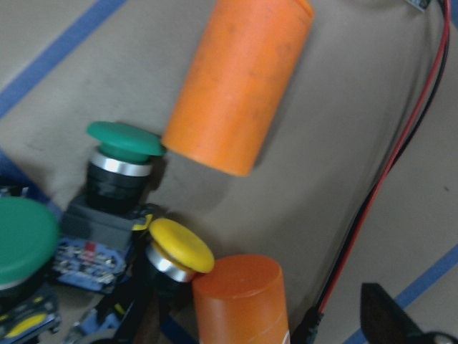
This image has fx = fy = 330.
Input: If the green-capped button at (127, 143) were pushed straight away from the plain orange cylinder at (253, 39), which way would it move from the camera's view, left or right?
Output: Left.
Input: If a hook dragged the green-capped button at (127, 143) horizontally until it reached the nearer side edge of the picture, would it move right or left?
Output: Left.
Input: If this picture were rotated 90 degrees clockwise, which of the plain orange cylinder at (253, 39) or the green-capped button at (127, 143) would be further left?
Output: The green-capped button.
